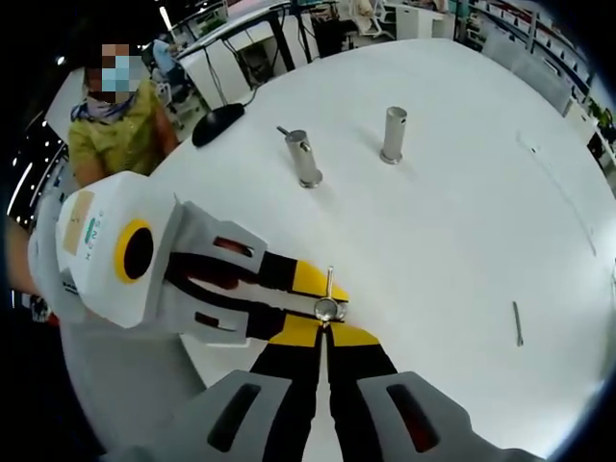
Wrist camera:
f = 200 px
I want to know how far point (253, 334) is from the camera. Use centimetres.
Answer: Approximately 10.8 cm.
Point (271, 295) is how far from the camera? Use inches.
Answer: Approximately 7.0 in.
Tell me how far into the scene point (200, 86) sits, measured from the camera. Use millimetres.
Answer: Approximately 1210 mm.
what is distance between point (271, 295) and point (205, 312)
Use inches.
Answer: Approximately 3.2 in.
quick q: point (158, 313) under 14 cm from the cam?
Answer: Yes.
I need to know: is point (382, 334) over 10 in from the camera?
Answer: No.
